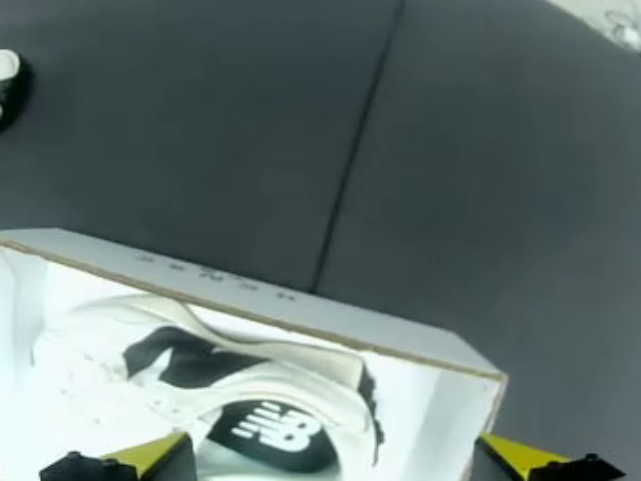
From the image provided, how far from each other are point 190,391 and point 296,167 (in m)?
0.181

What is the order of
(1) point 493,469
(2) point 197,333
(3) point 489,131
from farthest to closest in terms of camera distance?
(3) point 489,131 → (2) point 197,333 → (1) point 493,469

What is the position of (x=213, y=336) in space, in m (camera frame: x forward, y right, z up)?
(0.275, -0.080, -0.070)

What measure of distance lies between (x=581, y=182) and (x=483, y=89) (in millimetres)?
121

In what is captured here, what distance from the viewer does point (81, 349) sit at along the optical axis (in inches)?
9.44

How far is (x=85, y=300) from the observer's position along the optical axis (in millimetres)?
297

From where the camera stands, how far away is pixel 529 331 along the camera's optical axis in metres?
0.292

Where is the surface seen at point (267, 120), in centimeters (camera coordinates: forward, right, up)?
(29.9, -4.3, 9.7)

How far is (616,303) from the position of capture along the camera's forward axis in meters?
0.289

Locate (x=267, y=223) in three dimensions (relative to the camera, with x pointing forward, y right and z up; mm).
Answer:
(300, -41, 14)

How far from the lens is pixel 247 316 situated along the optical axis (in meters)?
0.203

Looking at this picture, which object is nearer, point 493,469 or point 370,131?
point 493,469

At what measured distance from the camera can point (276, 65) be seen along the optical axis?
11.77 inches

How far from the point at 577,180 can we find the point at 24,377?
0.541 metres

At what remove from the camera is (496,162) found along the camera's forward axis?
0.293 metres

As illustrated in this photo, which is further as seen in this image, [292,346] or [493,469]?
[292,346]

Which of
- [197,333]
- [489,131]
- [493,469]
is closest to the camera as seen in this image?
[493,469]

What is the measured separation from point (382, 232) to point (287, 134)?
107 mm

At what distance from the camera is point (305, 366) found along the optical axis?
273mm

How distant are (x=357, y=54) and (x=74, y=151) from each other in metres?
0.267

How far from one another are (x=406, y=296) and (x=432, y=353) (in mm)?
88

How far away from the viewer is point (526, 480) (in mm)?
67

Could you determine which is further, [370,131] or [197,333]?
[370,131]
